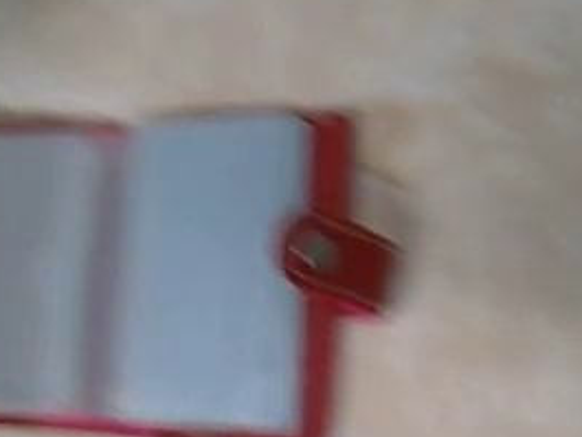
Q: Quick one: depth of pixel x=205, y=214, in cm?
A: 27.0 centimeters
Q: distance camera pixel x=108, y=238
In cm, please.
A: 28.4 centimeters
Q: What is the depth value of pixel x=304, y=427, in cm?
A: 24.8 centimeters
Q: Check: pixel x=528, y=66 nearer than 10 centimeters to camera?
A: no
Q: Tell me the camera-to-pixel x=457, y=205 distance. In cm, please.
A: 25.4 centimeters
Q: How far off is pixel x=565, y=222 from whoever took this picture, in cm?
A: 24.1 centimeters
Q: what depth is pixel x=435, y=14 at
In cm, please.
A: 27.0 centimeters
